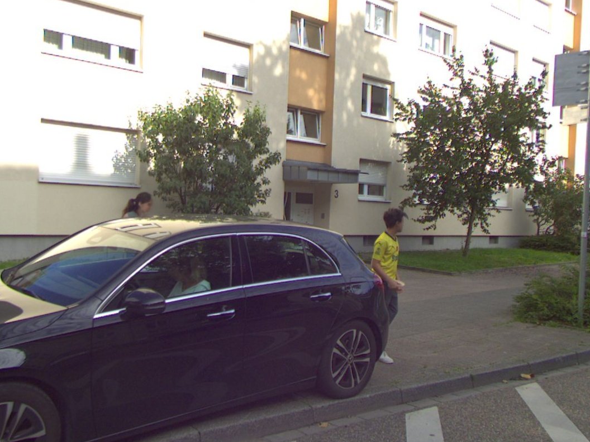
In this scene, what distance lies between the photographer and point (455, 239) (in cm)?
2325

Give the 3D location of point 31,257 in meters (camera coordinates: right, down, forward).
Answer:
(-2.13, 0.29, 4.26)

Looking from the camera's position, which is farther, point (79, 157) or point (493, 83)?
point (493, 83)

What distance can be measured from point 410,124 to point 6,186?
14.3 metres

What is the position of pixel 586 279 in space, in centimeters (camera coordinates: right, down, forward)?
(413, 81, 853)

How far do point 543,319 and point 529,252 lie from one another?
44.4 feet

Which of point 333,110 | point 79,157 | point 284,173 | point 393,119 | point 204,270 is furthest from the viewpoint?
point 393,119

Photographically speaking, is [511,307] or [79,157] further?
[79,157]

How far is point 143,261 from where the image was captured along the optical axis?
3431mm

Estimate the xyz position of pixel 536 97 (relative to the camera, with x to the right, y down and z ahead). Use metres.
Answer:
(6.55, -3.26, 16.20)

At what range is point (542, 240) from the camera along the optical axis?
2533 centimetres

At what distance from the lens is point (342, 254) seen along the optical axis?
4.66 m

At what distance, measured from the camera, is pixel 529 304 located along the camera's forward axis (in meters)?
9.08

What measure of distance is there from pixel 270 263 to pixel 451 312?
192 inches

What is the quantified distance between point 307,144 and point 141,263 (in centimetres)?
1470

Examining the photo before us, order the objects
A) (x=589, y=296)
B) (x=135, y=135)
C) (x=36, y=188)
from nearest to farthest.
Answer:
(x=589, y=296)
(x=36, y=188)
(x=135, y=135)

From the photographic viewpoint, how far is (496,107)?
18.6 meters

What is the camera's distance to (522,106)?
56.5 ft

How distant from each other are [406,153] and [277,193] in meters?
6.31

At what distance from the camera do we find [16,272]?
154 inches

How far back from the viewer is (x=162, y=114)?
11.7 meters

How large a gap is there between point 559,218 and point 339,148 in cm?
1256

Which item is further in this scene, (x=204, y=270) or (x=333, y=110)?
(x=333, y=110)
